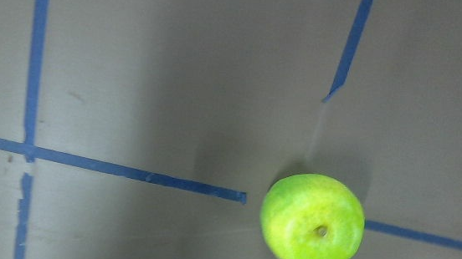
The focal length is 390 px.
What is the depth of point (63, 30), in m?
0.345
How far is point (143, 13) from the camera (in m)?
0.342
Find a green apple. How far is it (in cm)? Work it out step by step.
Location: (311, 215)
Edges: (261, 222), (363, 222)
Span in the image = 363 - 261 = 102 px
Actual span ≈ 8.7 cm
Distance from the camera = focal length × actual span / span in the image = 390 × 8.7 / 102 = 33.3 cm
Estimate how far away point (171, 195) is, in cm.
40.0
